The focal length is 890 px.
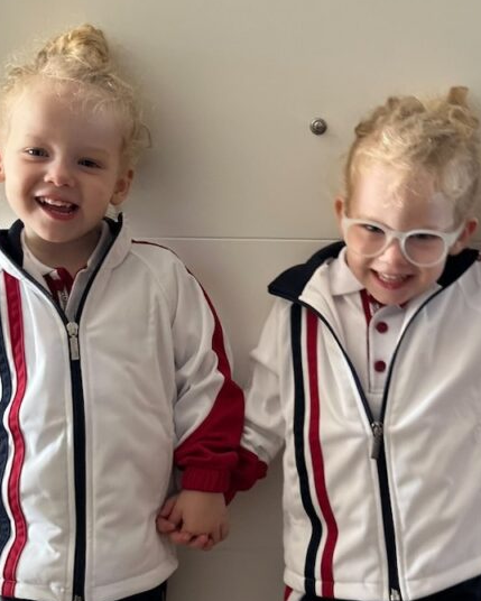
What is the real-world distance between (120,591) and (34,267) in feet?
1.54

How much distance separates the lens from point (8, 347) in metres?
1.28

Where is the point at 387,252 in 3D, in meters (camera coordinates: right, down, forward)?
(0.20, -0.06, 1.19)

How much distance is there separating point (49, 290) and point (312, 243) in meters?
0.40

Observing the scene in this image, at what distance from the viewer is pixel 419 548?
1218 millimetres

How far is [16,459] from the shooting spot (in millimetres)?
1270

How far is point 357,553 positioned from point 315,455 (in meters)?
0.15

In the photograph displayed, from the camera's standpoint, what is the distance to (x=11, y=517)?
127 centimetres

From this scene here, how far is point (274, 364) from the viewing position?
133 centimetres

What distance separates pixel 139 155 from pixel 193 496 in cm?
51

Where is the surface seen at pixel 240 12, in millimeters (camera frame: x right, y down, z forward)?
(1, -428, 1334)

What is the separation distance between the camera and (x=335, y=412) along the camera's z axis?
1.26 metres

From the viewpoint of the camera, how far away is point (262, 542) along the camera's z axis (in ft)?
4.70

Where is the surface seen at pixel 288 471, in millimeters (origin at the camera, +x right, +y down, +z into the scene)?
(71, 250, 1300)

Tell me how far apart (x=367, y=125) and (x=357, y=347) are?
0.32m

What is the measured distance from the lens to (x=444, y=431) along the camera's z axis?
1228 mm

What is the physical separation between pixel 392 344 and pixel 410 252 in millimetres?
139

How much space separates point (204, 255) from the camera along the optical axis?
1387mm
